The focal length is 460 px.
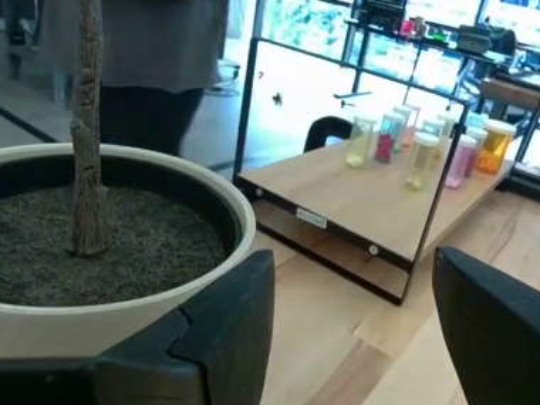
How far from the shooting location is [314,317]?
0.366 meters

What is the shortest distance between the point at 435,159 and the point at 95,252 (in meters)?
0.335

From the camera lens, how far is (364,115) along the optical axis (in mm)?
529

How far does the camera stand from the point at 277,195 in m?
0.452

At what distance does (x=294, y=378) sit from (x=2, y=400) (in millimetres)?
297

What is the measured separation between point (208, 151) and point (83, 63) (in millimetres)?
2381

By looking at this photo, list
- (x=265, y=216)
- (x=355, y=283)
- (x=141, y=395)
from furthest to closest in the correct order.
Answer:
(x=265, y=216) → (x=355, y=283) → (x=141, y=395)

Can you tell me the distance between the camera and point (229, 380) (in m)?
0.071

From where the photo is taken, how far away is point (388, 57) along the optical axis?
357.6 cm

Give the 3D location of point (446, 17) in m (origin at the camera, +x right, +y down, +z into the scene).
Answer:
(1.372, -1.435, 3.412)

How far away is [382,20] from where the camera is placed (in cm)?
348.9

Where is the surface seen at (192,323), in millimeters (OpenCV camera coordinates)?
(-11, 18, 70)

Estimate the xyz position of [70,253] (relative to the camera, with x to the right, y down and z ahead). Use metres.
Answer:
(-0.080, 0.021, 0.194)

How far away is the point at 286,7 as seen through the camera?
154.80 inches

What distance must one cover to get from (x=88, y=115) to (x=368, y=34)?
3776 mm

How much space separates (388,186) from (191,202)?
0.317m

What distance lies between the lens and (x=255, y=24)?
4.022m

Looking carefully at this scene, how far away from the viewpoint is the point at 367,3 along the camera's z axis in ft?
11.525

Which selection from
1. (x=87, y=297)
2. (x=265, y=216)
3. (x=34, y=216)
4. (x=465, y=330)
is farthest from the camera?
(x=265, y=216)

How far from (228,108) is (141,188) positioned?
3.105 m

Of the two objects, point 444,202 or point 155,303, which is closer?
point 155,303

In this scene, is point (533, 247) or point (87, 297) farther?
point (533, 247)

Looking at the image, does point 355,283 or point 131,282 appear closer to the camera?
point 131,282
